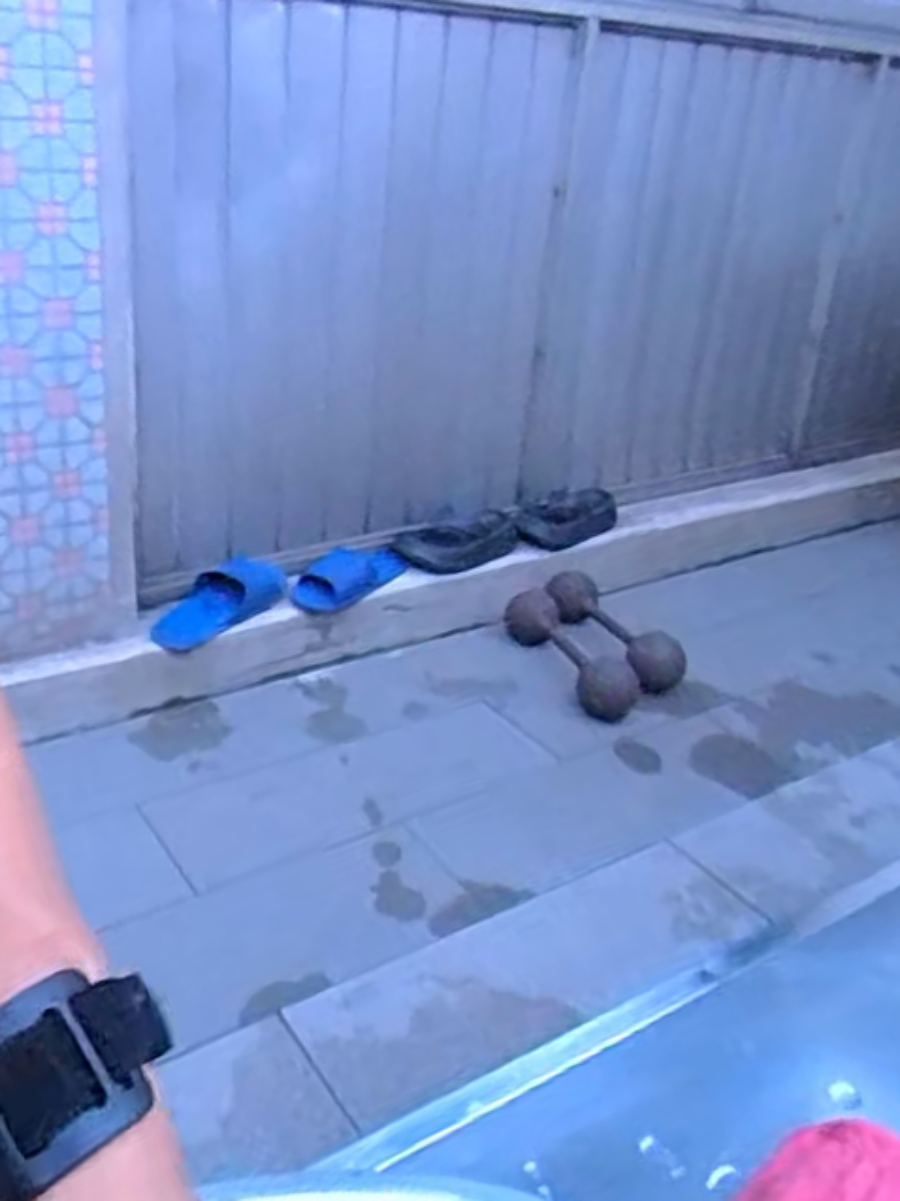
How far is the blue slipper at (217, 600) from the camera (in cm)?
183.8
